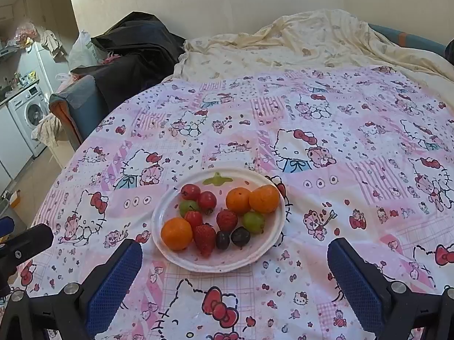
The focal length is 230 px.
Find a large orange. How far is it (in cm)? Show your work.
Location: (177, 232)
Endpoints: (165, 222), (188, 244)
Size in the image = √((188 − 165)² + (244 − 222)²) = 32 px
Physical size ≈ 4.3 cm
Distance from the camera = focal length × physical size ÷ size in the image = 230 × 4.3 ÷ 32 = 30.9 cm
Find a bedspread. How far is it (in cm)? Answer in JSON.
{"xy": [371, 161], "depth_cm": 34.7}
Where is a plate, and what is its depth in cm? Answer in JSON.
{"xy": [232, 259], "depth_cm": 28.3}
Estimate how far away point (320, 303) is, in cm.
20.9
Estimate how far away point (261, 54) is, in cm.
108.2
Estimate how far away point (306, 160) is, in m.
0.391
